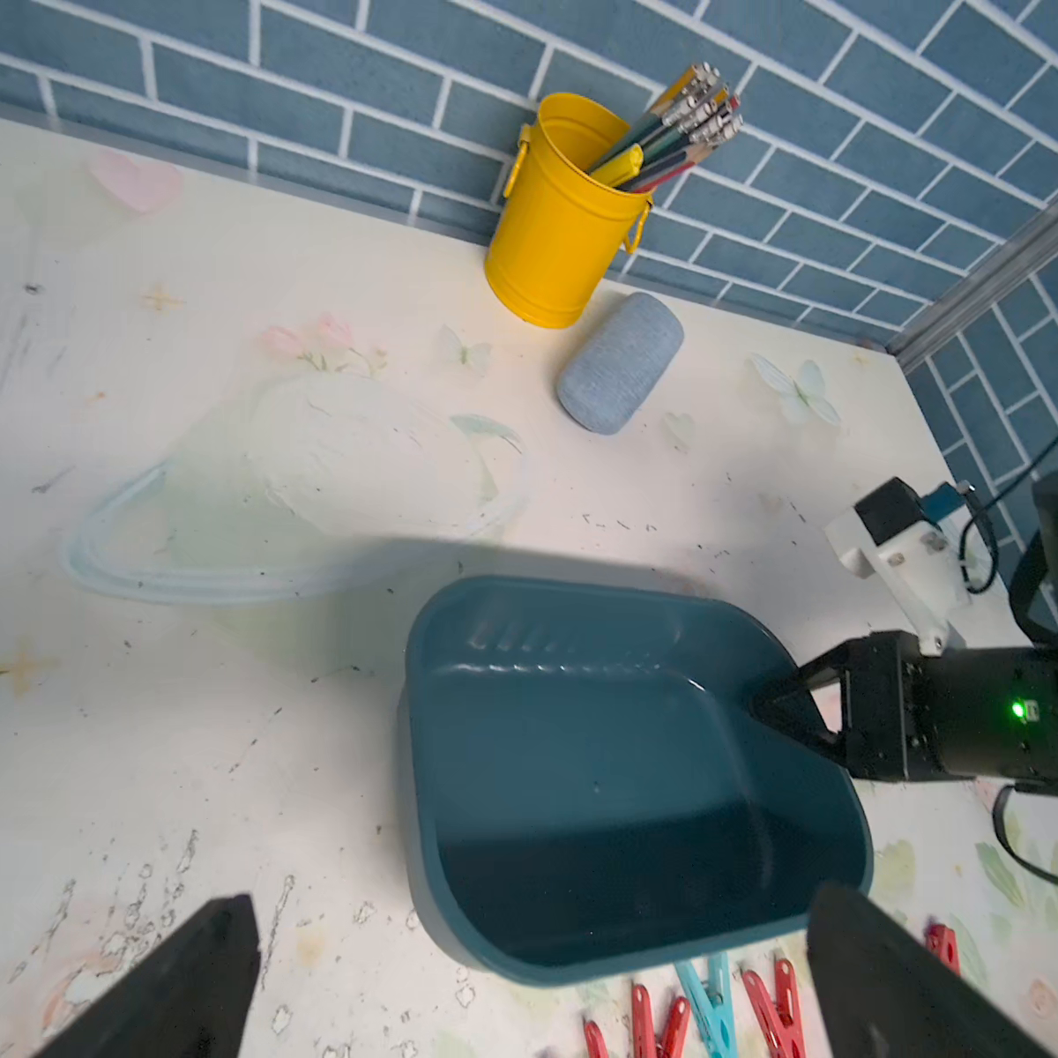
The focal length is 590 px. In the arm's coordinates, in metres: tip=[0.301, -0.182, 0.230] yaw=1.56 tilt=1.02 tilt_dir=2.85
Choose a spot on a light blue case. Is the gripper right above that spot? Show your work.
Light blue case: pixel (619, 375)
Going straight down, the gripper lands at: (328, 902)
Error right in the image ≈ 0.154 m
Error up in the image ≈ 0.330 m
Image right, in the arm's axes = (cos(yaw), sin(yaw)) = (cos(1.56), sin(1.56)) = (0.011, 1.000)
Image up, in the arm's axes = (-sin(yaw), cos(yaw)) = (-1.000, 0.011)
Move = error right × image right + error up × image up = 0.154 × (0.011, 1.000) + 0.330 × (-1.000, 0.011) = (-0.328, 0.158) m
Target = tip + move = (0.301, -0.182) + (-0.328, 0.158) = (-0.027, -0.024) m
Distance to move = √((-0.328)² + 0.158²) = 0.364 m
Lined up (within 0.02 m)? 0.364 ≥ 0.02, so no
